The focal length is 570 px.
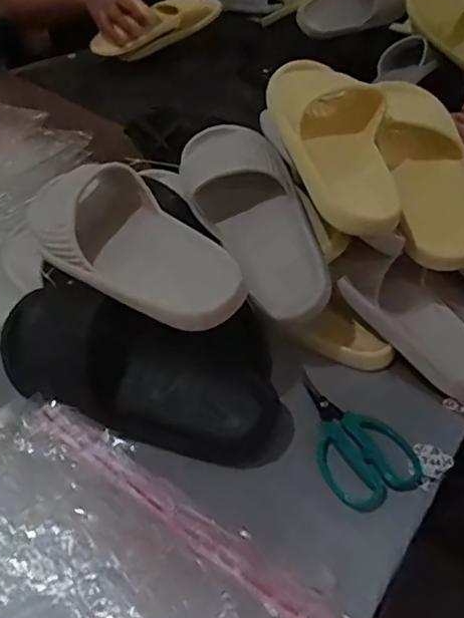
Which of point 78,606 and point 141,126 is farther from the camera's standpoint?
point 141,126

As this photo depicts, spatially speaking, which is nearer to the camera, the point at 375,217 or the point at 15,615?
the point at 15,615

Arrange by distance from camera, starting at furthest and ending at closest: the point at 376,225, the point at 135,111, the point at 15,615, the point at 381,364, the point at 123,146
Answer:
the point at 135,111, the point at 123,146, the point at 381,364, the point at 376,225, the point at 15,615

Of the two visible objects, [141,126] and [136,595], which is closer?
[136,595]

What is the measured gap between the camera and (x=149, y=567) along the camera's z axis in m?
0.43

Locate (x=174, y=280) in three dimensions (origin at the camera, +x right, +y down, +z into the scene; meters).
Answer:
(-0.048, -0.025, 0.476)

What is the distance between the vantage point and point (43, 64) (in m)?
1.18

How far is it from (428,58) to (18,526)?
103.4 centimetres

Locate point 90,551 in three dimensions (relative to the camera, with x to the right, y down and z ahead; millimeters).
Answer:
(-103, 176, 440)

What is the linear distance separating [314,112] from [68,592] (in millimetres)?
499

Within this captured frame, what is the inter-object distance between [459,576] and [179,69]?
1.17m

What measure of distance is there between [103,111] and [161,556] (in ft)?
3.35

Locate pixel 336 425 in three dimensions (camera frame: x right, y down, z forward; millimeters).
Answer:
(99, 108, 546)

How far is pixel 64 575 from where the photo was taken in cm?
42.9

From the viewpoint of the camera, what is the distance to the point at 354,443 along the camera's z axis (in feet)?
1.75

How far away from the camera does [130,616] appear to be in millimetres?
413

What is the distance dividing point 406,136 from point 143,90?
723mm

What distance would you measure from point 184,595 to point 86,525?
90 millimetres

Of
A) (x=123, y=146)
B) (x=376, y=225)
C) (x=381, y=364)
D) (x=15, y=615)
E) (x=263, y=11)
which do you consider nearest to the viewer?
(x=15, y=615)

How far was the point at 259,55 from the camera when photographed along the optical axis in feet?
4.21

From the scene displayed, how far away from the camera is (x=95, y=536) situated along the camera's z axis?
1.466ft

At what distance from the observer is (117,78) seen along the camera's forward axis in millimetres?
1205

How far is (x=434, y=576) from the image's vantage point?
46.53 inches
